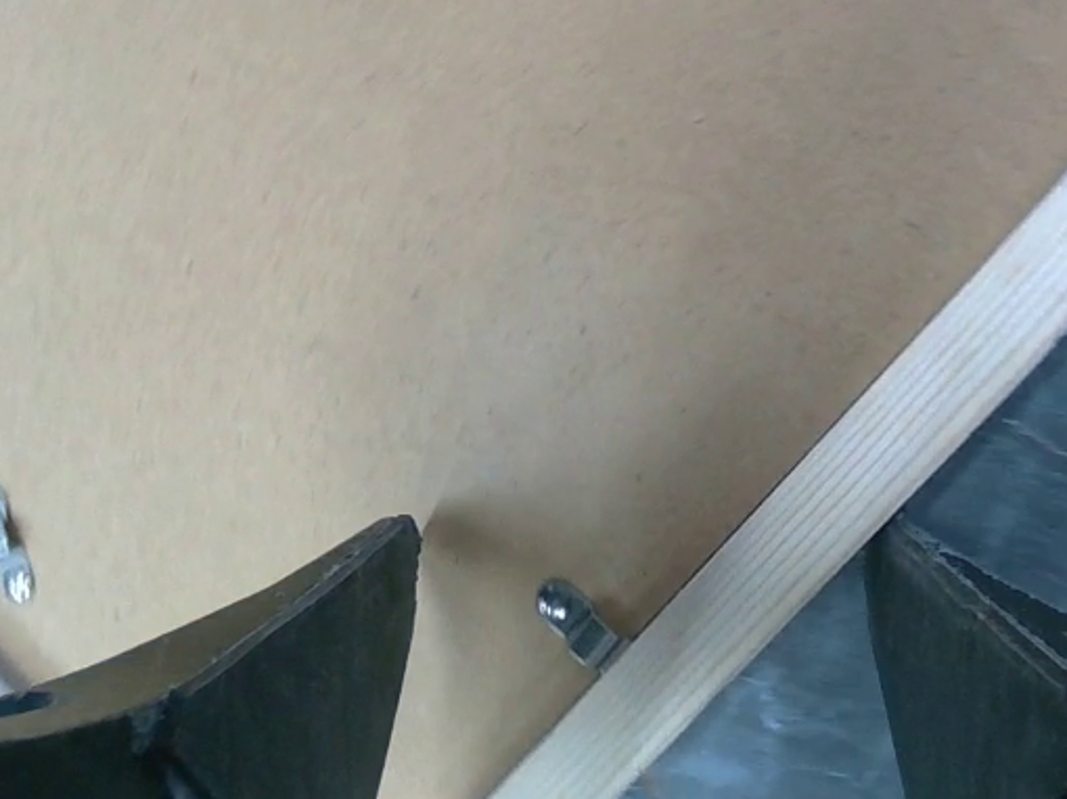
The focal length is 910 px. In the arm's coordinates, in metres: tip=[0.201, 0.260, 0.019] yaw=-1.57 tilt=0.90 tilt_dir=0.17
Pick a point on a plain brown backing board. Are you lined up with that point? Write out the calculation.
Plain brown backing board: pixel (296, 233)
Spot straight below the gripper: (645, 530)
Gap right in the image ≈ -0.065 m
Gap up in the image ≈ 0.053 m
Image right, in the arm's axes = (cos(yaw), sin(yaw)) = (cos(-1.57), sin(-1.57)) = (0.001, -1.000)
Image up, in the arm's axes = (-sin(yaw), cos(yaw)) = (1.000, 0.001)
Move = gap right × image right + gap up × image up = -0.065 × (0.001, -1.000) + 0.053 × (1.000, 0.001) = (0.053, 0.065) m
New position = tip + move = (0.201, 0.260) + (0.053, 0.065) = (0.254, 0.325) m
Distance to move = √(0.053² + 0.065²) = 0.084 m
Lined up (within 0.02 m)? 0.084 ≥ 0.02, so no
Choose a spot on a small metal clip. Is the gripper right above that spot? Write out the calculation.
Small metal clip: pixel (568, 609)
Spot straight below the gripper: (645, 530)
Gap right in the image ≈ -0.013 m
Gap up in the image ≈ -0.015 m
Image right, in the arm's axes = (cos(yaw), sin(yaw)) = (cos(-1.57), sin(-1.57)) = (0.001, -1.000)
Image up, in the arm's axes = (-sin(yaw), cos(yaw)) = (1.000, 0.001)
Move = gap right × image right + gap up × image up = -0.013 × (0.001, -1.000) + (-0.015) × (1.000, 0.001) = (-0.015, 0.013) m
New position = tip + move = (0.201, 0.260) + (-0.015, 0.013) = (0.186, 0.273) m
Distance to move = √((-0.015)² + 0.013²) = 0.01985 m
Lined up (within 0.02 m)? 0.01985 < 0.02, so yes
